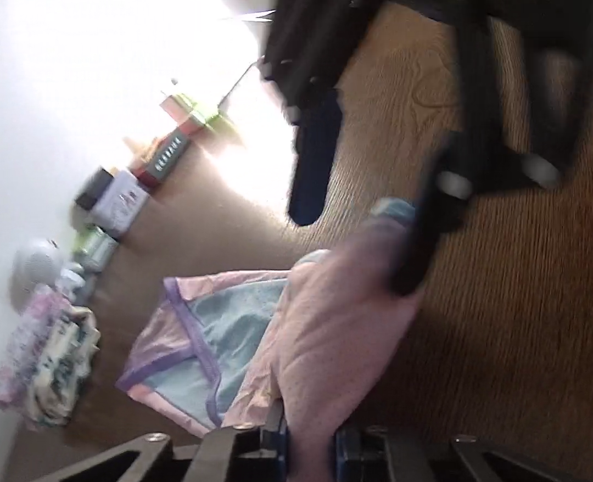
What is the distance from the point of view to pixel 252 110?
57.1 centimetres

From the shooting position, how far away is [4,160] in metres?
0.56

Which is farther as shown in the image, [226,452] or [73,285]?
[73,285]

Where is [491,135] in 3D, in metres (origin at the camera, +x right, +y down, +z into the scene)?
(0.040, -0.023, 0.077)

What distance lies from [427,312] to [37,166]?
68.0 centimetres

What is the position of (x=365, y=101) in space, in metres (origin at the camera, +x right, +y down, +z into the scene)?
(0.062, -0.132, 0.363)

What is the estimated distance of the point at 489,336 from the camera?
0.520ft

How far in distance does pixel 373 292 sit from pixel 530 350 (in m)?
0.08

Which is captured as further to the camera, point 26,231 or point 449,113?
point 26,231

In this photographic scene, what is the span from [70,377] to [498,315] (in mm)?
438

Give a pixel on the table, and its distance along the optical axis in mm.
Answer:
[557,334], 138 mm

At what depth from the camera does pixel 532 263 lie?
0.543 feet

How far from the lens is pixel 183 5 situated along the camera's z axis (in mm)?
805

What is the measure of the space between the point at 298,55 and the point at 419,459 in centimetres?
12.0

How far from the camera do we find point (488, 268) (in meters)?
0.18

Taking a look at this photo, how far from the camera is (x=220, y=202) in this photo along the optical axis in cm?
42.9

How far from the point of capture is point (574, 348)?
13.0 cm

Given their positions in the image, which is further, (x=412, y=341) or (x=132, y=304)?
(x=132, y=304)
